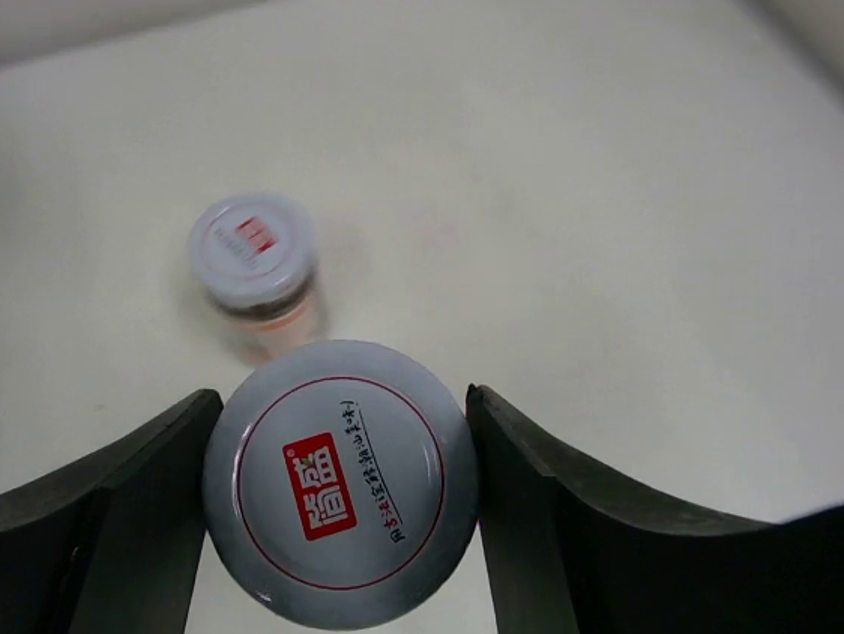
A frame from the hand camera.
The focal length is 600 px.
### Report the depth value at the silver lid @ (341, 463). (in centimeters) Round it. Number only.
12

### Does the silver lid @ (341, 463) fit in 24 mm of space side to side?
nope

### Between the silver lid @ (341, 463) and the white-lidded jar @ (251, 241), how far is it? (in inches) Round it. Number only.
7

